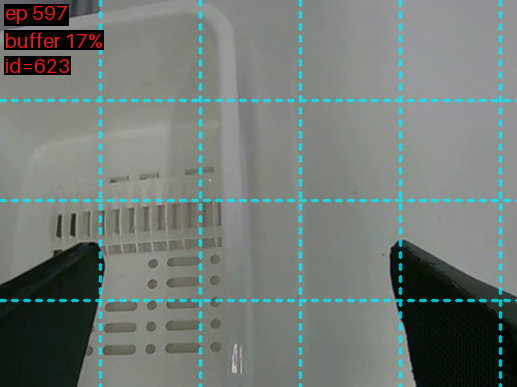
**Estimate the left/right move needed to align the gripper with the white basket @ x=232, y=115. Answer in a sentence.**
Measured left/right from the fingertips, the white basket @ x=232, y=115 sits 0.6 cm to the left.

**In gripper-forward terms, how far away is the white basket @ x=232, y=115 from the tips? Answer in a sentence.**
The remaining forward travel before the fingers are even with the white basket @ x=232, y=115 is 15.6 cm.

